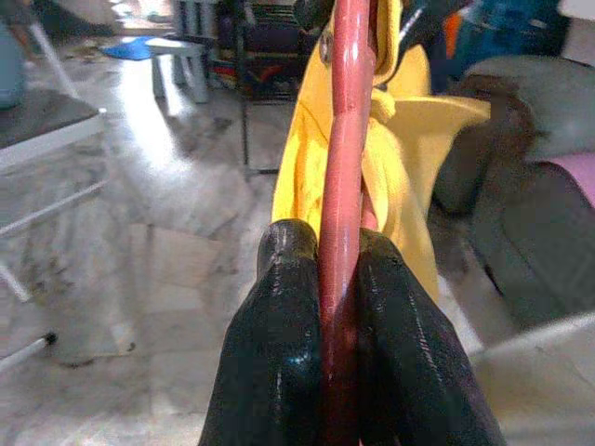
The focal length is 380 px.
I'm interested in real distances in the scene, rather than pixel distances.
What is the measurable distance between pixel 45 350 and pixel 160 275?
12.55 inches

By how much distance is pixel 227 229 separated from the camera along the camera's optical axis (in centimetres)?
122.9

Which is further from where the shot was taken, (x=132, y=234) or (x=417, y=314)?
(x=132, y=234)

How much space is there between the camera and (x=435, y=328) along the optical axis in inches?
2.36

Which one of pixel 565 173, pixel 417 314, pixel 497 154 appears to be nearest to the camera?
pixel 417 314

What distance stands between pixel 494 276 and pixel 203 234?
0.889 meters

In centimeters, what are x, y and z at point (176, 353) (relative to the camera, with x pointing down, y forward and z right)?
(32.1, 92.8, -30.2)

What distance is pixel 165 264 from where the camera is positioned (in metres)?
1.114

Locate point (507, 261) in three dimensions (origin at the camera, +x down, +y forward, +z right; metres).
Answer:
(0.104, 1.023, 0.565)

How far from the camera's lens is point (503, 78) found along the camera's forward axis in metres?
1.002

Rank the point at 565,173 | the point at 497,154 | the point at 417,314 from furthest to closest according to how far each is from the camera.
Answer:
1. the point at 497,154
2. the point at 565,173
3. the point at 417,314

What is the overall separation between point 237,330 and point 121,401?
962mm

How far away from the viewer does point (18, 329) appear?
959mm

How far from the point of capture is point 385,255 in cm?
7.4

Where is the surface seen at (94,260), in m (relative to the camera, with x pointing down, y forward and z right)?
(0.113, 1.134, -0.616)

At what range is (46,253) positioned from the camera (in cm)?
115.1

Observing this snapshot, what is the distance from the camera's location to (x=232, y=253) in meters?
1.154

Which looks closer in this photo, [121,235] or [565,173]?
[565,173]

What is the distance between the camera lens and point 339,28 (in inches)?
3.43

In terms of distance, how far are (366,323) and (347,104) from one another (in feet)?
0.159

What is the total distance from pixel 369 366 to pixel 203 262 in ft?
3.626

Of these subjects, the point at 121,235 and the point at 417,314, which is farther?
the point at 121,235

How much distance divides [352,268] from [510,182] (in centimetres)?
107.7
